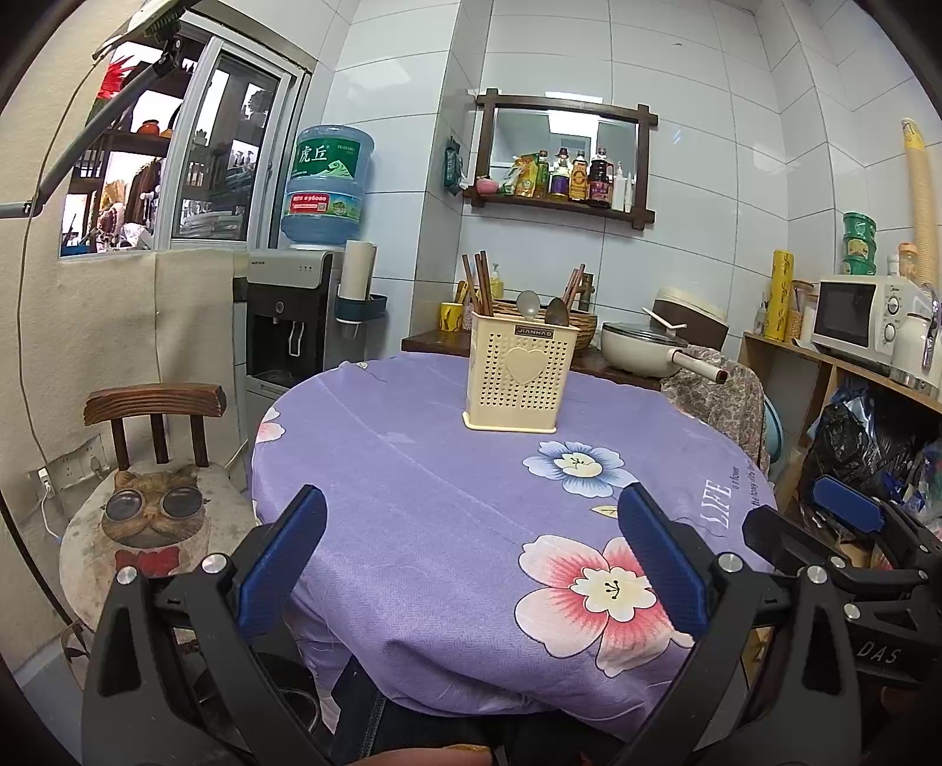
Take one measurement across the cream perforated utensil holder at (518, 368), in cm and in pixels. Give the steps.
True size: about 13.6 cm
Edges: (469, 370), (565, 382)
Size in pixels = sqrt((565 - 469)^2 + (382 - 370)^2) = 97 px
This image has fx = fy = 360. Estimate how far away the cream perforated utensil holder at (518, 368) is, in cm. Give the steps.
Depth = focal length * true size / size in pixels = 360 * 13.6 / 97 = 50.5 cm
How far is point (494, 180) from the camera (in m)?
1.36
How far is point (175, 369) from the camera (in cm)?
77.4
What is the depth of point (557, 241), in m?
1.36
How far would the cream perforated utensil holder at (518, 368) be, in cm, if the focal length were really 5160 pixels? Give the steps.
Depth = focal length * true size / size in pixels = 5160 * 13.6 / 97 = 723.5 cm
